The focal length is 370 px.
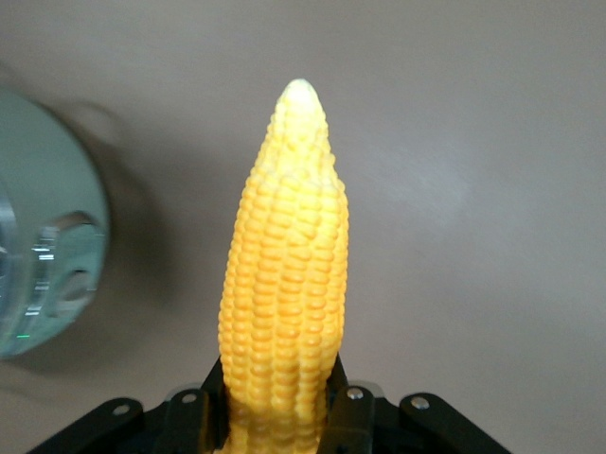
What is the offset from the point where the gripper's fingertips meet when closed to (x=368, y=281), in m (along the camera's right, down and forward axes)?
(0.076, -0.005, 0.214)

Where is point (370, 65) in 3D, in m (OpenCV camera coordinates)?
(0.061, -0.152, 0.340)

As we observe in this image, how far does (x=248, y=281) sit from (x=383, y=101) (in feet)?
0.93

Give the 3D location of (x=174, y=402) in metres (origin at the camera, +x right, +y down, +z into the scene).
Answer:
(-0.041, 0.054, 0.113)

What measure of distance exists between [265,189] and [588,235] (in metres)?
0.40

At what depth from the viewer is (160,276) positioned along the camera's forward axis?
37.3 centimetres

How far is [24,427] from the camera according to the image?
1.315 feet

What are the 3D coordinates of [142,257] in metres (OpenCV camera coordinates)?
(-0.165, 0.030, 0.370)

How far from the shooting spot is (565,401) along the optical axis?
1.333 ft

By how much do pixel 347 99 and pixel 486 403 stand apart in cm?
36.1

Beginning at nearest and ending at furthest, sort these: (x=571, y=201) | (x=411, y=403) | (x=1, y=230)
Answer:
1. (x=411, y=403)
2. (x=1, y=230)
3. (x=571, y=201)

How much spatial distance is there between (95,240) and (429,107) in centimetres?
32.3

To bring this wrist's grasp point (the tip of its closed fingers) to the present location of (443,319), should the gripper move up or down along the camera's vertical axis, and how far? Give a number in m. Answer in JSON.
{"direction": "down", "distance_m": 0.036}

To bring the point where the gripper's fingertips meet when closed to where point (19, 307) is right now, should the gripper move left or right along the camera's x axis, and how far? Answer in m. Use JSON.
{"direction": "left", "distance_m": 0.181}

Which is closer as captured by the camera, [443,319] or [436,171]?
[436,171]

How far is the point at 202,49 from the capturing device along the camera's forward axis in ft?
1.10

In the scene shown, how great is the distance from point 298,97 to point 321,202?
3.7 cm

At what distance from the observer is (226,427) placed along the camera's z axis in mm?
128

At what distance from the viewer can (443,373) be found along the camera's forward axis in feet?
1.30

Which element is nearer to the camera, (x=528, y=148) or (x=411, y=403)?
(x=411, y=403)

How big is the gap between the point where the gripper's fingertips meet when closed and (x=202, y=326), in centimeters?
24.4

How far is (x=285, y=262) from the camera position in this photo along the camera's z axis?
0.373 ft

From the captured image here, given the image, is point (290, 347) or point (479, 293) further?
point (479, 293)

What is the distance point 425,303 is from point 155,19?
0.38 metres

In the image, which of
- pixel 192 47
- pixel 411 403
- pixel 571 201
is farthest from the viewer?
pixel 571 201

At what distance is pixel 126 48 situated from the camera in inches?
13.19

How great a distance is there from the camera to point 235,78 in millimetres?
341
